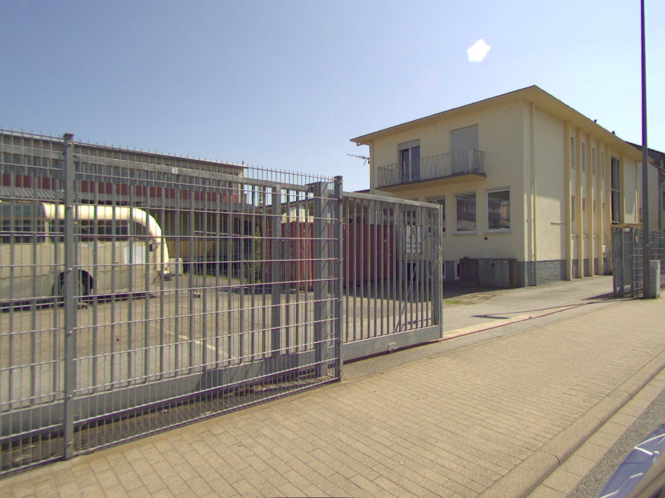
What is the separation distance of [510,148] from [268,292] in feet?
50.4

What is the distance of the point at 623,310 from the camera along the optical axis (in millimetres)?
9672

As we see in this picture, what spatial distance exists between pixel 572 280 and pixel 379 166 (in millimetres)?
9795

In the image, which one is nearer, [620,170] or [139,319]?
[139,319]

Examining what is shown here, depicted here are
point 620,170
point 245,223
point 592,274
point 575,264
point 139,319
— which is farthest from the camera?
point 620,170

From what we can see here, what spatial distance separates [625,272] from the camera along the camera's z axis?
12.9 metres

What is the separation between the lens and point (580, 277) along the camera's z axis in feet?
66.0

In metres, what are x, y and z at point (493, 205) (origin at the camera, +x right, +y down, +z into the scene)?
(8.38, -2.21, 21.82)

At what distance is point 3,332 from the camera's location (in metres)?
7.28

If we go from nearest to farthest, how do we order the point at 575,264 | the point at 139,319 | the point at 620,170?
the point at 139,319, the point at 575,264, the point at 620,170

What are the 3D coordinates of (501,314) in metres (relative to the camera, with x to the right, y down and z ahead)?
(3.71, 1.39, 9.24)

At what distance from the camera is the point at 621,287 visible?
12972mm

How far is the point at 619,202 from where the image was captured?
991 inches

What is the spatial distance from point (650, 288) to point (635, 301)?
1501mm

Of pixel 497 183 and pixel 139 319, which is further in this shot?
pixel 497 183

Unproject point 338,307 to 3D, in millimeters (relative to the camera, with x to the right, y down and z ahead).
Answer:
(143, 1501, 11046)

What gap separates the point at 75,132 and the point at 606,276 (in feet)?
77.6

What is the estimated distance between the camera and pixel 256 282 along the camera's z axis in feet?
11.8

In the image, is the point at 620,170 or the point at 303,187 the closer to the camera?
the point at 303,187

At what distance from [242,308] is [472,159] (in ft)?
40.3

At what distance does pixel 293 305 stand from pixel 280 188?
7571 millimetres

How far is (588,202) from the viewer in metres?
21.5

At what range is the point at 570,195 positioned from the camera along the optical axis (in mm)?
19269
